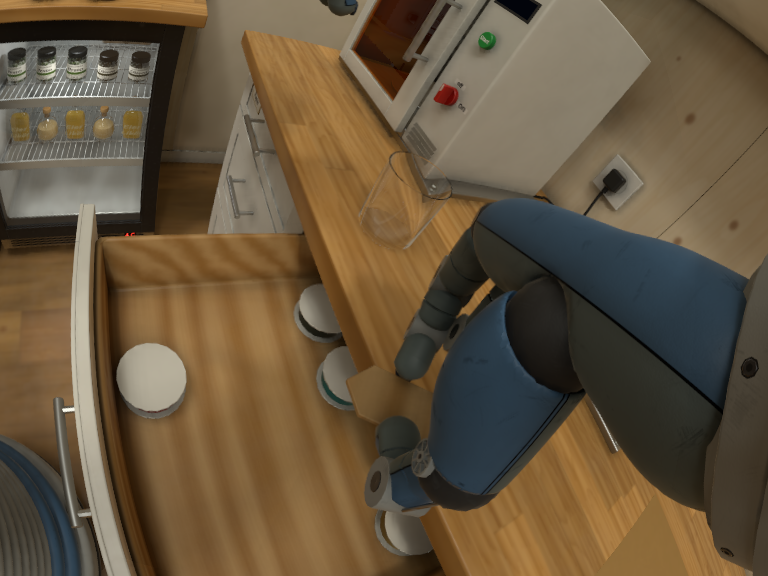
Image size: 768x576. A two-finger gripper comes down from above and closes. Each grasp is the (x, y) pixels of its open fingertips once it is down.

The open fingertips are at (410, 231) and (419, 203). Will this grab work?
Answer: Yes

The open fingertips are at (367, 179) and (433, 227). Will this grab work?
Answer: Yes

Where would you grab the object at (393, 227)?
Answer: [[367, 181], [436, 227]]

